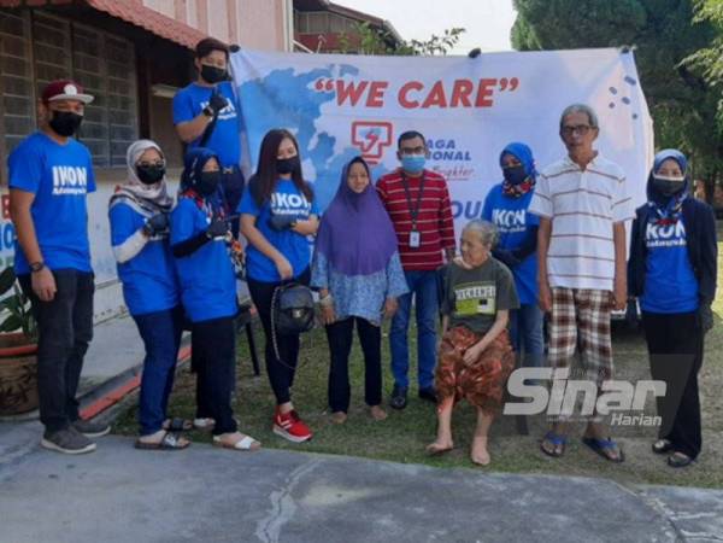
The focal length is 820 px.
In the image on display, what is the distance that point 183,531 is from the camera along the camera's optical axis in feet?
11.2

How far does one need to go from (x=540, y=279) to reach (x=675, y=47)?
1941 centimetres

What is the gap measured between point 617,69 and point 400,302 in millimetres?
2852

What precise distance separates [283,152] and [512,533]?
2.34 meters

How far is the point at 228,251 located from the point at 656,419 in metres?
2.78

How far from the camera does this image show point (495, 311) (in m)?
4.54

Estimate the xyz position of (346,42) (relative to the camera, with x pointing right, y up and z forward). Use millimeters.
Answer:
(-192, 2916, 10523)

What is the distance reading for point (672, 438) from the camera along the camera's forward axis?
4516 mm

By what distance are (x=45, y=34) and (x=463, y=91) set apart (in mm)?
3613

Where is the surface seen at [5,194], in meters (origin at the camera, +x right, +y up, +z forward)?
(-2.69, 0.58, 6.23)

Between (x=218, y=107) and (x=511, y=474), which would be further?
(x=218, y=107)

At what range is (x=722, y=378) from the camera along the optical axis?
19.9 feet

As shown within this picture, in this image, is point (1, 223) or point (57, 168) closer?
point (57, 168)

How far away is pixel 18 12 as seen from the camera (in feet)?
21.9

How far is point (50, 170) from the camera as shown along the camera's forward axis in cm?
414

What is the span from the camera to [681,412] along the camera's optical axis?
14.6ft

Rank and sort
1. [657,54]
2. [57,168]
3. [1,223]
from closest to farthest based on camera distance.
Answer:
1. [57,168]
2. [1,223]
3. [657,54]

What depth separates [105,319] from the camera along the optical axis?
759 centimetres

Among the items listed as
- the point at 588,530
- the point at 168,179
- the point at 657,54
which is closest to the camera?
the point at 588,530

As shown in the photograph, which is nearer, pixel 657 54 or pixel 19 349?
pixel 19 349

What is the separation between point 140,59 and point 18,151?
4986mm

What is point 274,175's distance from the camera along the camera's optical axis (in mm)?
4602

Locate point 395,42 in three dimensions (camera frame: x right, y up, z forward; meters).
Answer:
(0.49, 3.27, 11.81)
